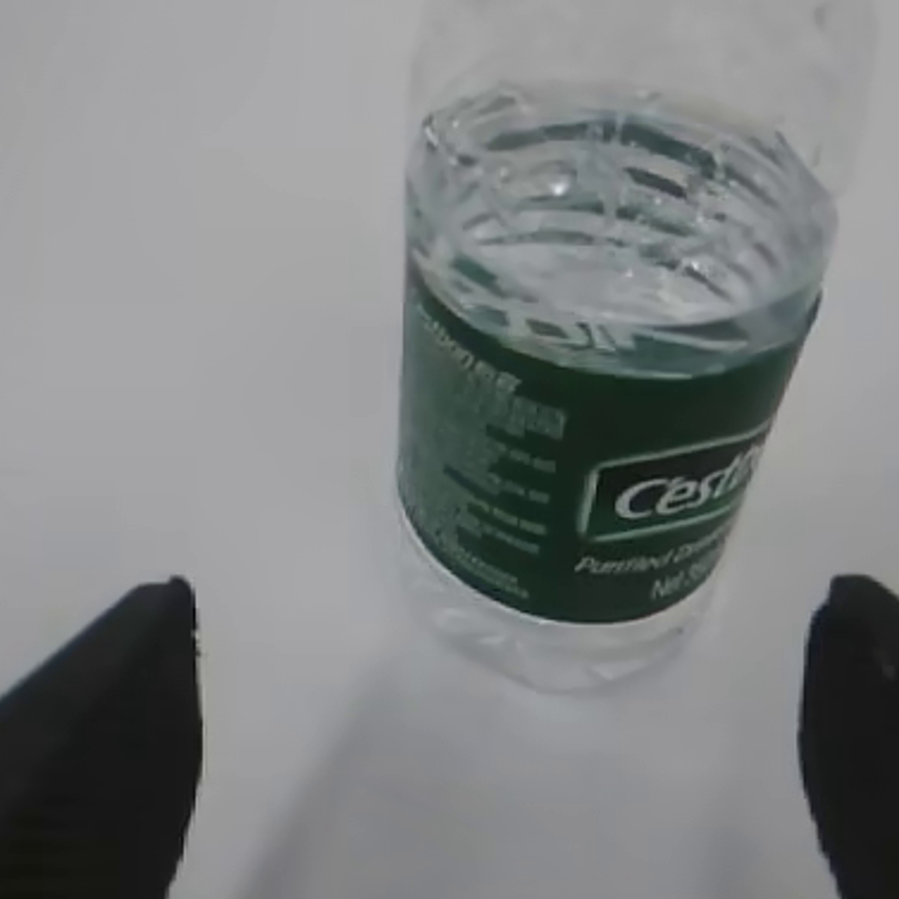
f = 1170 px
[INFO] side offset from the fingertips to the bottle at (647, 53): right 5 cm
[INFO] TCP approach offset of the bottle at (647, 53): 28 cm
